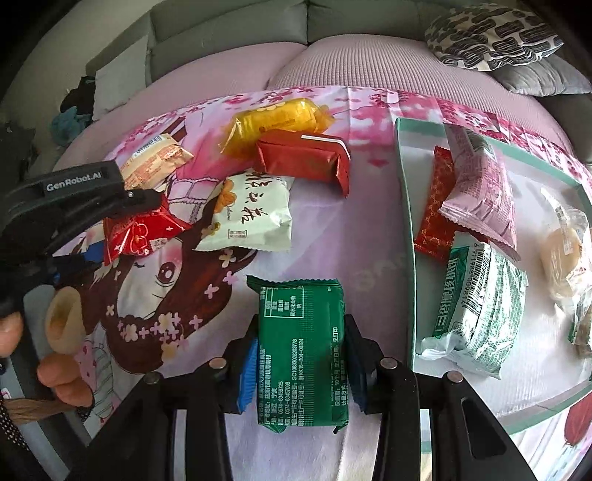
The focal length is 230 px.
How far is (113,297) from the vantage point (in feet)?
0.529

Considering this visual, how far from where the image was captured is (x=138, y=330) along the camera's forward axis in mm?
144

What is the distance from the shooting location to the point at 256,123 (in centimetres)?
17.0

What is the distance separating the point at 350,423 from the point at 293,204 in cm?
15.1

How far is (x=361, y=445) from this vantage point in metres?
0.093

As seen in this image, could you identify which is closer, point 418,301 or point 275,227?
point 418,301

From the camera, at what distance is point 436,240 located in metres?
0.121

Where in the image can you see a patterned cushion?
(492, 37)

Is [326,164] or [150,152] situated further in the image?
[150,152]

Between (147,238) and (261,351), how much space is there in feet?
0.453

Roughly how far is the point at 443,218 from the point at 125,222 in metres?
0.229

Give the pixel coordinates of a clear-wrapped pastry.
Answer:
(562, 255)

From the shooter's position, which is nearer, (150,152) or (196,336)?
(196,336)

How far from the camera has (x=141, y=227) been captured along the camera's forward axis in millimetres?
149

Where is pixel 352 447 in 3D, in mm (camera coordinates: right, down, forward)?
(29, 104, 93)

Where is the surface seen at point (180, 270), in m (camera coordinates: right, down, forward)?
(-0.093, 0.007, 0.159)

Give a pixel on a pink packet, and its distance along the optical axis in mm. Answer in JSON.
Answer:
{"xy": [481, 192], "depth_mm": 91}

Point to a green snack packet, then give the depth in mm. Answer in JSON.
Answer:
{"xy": [302, 333], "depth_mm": 100}

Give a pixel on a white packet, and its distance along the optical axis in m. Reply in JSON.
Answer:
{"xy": [251, 214], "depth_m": 0.149}

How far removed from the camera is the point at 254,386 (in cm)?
8.5

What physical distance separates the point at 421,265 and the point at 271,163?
11.9 centimetres

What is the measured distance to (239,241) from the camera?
0.474ft

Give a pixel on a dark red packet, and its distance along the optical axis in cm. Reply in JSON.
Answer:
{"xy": [306, 158], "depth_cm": 14.3}
